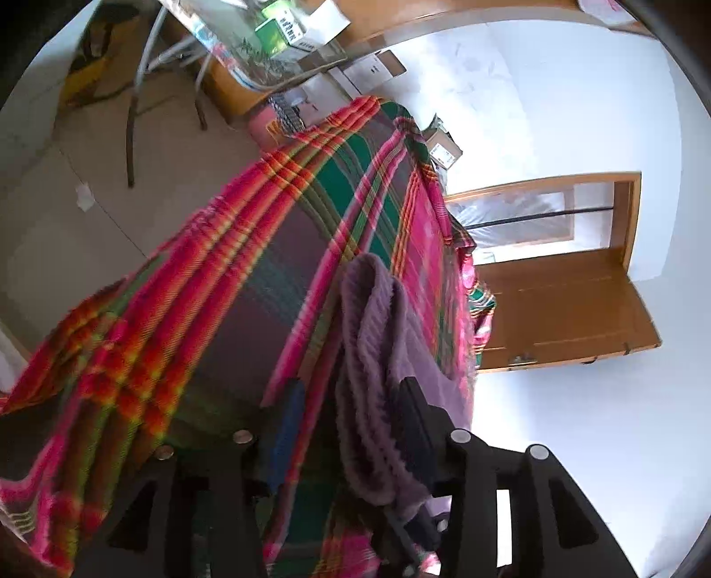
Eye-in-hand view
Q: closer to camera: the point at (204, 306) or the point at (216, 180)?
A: The point at (204, 306)
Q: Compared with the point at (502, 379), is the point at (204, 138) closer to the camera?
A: Yes
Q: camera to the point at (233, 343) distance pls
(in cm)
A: 10.1 centimetres
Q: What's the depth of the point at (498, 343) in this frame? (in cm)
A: 153.2 centimetres
